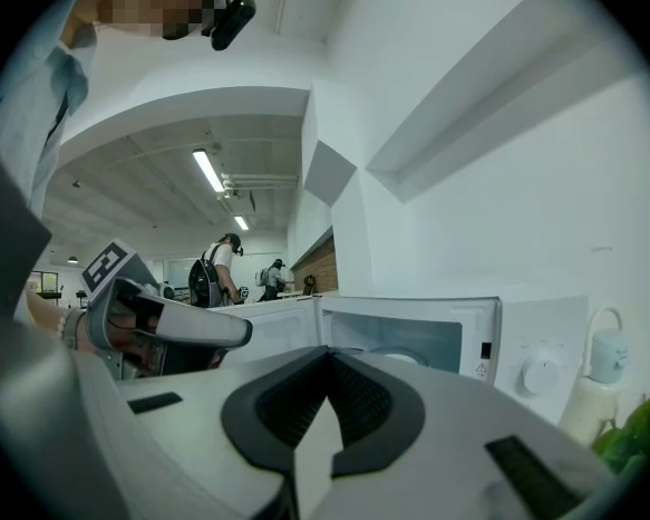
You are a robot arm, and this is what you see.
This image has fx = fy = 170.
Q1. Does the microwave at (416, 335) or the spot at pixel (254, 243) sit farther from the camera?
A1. the spot at pixel (254, 243)

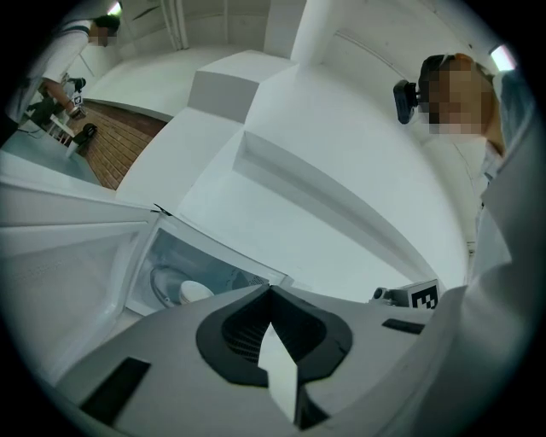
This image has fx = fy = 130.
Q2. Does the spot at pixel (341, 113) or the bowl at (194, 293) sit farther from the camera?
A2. the spot at pixel (341, 113)

